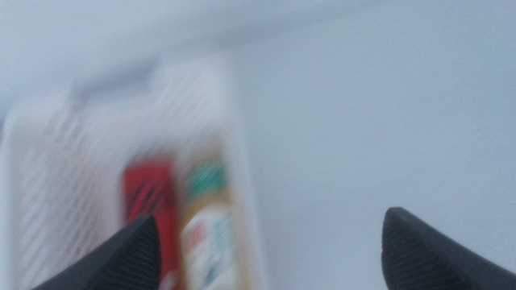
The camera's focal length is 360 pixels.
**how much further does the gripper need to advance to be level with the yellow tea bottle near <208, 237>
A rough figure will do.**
208 mm

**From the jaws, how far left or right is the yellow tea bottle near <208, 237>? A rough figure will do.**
Left by 54 mm

